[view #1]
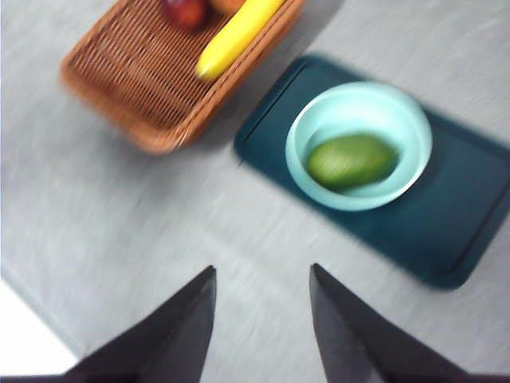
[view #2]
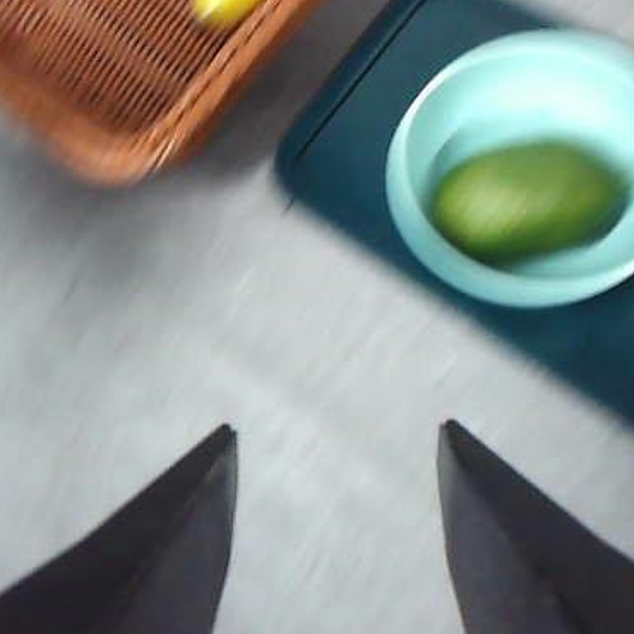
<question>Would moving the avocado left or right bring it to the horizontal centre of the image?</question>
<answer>left</answer>
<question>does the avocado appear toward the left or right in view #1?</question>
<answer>right</answer>
